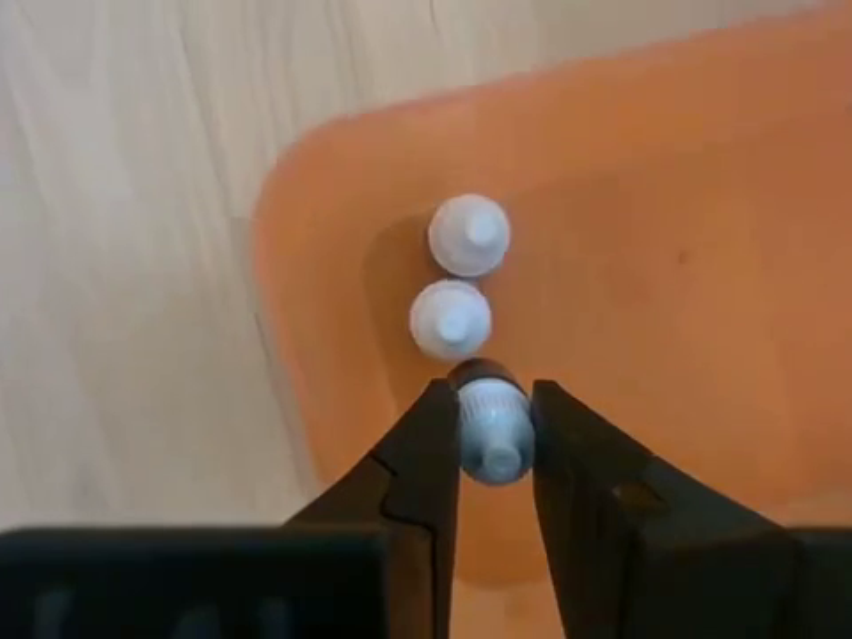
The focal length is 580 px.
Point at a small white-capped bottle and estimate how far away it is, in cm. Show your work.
Position in the image: (469, 229)
Edge pixels: (451, 272), (487, 199)
Apparent span = sqrt((487 - 451)^2 + (272 - 199)^2) = 81 px
Real span: about 1.9 cm
Depth = focal length * real span / apparent span = 580 * 1.9 / 81 = 13.6 cm
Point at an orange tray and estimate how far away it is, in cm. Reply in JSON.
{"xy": [744, 178], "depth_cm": 16.1}
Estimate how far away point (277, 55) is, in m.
0.15
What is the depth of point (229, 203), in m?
0.15
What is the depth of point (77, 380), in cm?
15.3
